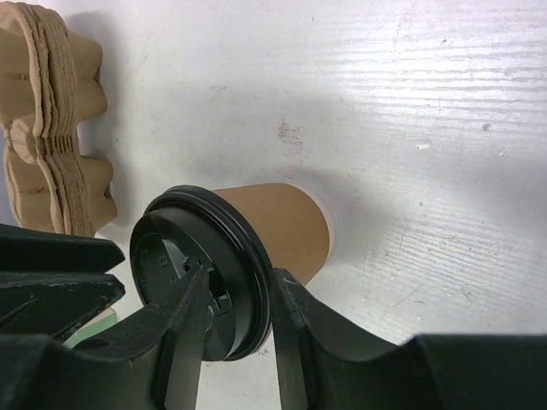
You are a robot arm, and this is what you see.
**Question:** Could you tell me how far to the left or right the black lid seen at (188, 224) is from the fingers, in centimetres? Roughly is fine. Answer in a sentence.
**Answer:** The off-center distance of the black lid seen at (188, 224) from the gripper centerline is 2 centimetres to the left.

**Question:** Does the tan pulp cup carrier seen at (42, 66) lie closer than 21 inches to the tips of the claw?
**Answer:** Yes

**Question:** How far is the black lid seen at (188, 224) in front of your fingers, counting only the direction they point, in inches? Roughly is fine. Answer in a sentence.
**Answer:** The approach depth from the fingertips to the black lid seen at (188, 224) is about 1 inch.

